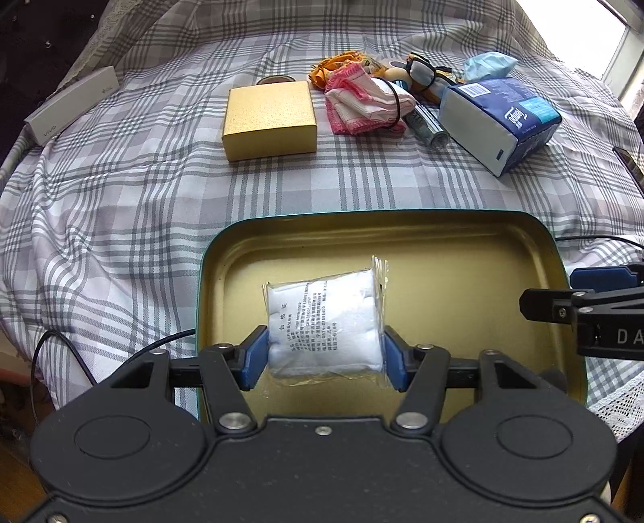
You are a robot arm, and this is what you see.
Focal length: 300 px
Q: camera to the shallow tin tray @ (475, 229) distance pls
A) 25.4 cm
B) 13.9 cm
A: A) 25.4 cm
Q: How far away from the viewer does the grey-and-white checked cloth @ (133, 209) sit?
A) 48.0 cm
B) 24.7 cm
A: B) 24.7 cm
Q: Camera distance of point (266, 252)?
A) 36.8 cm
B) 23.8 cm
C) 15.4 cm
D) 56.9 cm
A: B) 23.8 cm
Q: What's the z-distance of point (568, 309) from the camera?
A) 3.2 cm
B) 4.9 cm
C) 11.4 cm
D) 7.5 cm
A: C) 11.4 cm
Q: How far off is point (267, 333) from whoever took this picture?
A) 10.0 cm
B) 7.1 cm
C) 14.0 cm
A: C) 14.0 cm
